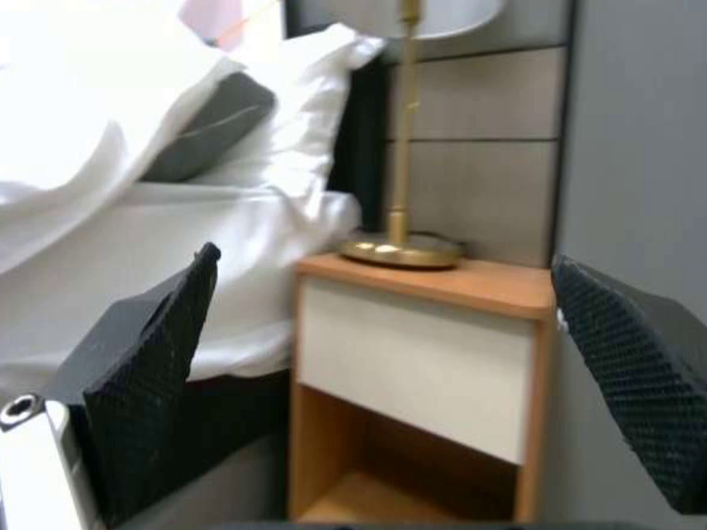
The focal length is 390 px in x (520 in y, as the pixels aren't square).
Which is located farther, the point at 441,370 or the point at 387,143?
the point at 387,143

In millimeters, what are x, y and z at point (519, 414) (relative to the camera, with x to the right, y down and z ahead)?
(205, 139, 475)

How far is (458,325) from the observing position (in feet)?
1.674

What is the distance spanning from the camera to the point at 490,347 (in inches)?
19.26

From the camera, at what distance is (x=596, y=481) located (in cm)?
67.9

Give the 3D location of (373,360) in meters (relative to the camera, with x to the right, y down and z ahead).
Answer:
(0.029, 0.108, 0.581)

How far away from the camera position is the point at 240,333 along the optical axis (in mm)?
580

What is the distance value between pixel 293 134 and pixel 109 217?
393 mm

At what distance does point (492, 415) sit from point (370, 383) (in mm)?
179

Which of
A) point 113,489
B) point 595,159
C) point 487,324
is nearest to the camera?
point 113,489

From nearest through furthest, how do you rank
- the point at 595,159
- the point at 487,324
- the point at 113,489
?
the point at 113,489
the point at 487,324
the point at 595,159

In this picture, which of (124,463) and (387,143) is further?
(387,143)

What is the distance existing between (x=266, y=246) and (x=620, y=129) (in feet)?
2.000

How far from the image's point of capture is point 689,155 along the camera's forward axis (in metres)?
0.599

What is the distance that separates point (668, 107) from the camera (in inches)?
24.11

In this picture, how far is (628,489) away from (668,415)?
75.3 cm

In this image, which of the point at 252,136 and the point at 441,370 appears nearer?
the point at 441,370

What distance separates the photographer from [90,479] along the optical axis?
73 millimetres

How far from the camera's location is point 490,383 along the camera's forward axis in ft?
1.613

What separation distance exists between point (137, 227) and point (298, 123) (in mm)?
380

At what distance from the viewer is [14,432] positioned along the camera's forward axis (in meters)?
0.065

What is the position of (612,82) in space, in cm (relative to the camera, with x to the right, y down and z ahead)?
(44.0, -23.2, 65.3)

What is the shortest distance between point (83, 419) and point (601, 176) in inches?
30.68
